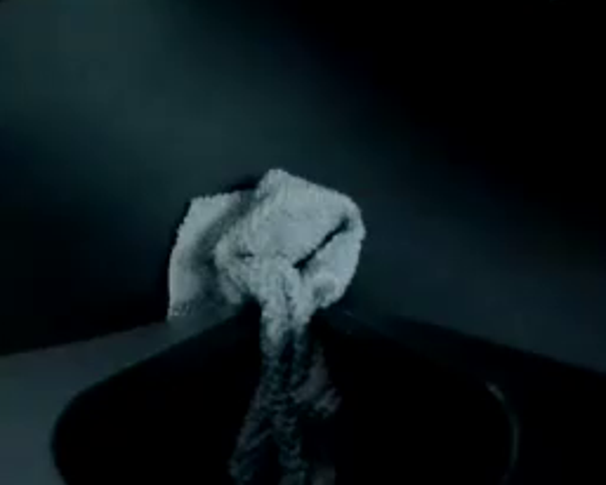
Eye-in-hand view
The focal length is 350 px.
Operator: how far is the cloth at (269, 243) from the spot at pixel (284, 351) in real life
Report lengths in mm. A rough figure will do.
Robot: 33mm
Operator: Identify whichever of the spot at pixel (463, 213) and the spot at pixel (253, 307) lies farther from the camera.
Robot: the spot at pixel (463, 213)
Operator: Estimate how far from the lens the cloth at (269, 243) is. Report lengths in mm. A rough figure will do.
Robot: 116mm
Operator: how far apart the spot at pixel (571, 319) and the spot at pixel (531, 283)
Report lengths in mm. A rough figure will do.
Robot: 19mm
Operator: How far is the spot at pixel (269, 333) from where the picture was taken? Report lengths in mm. A rough figure will do.
Robot: 105mm
Operator: If I'm looking through this camera, how far away is the spot at pixel (284, 351)? Report lengths in mm. A rough figure will do.
Robot: 110mm
Operator: What distance is the spot at pixel (531, 283) from the camera at? Report lengths in mm. A rough figure will do.
Robot: 115mm
